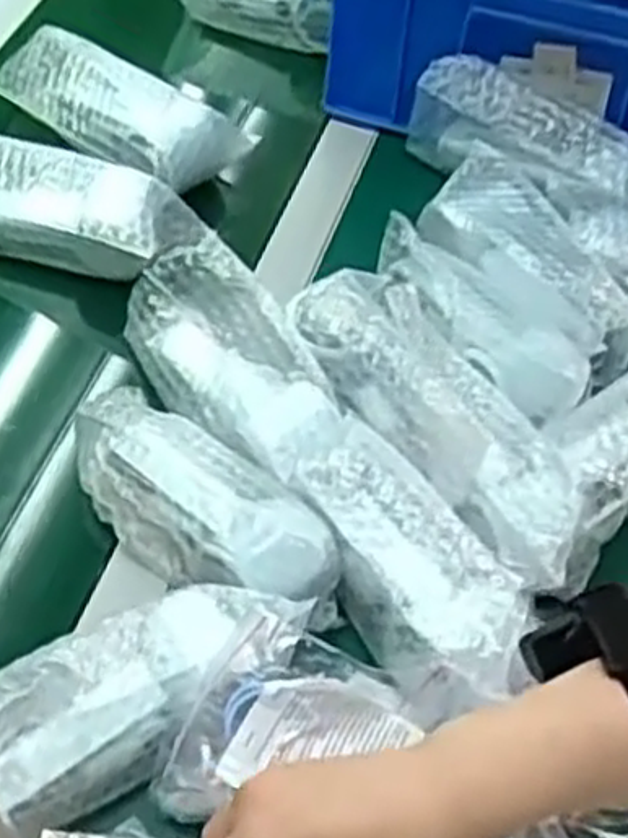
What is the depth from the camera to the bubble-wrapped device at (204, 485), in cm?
64.4
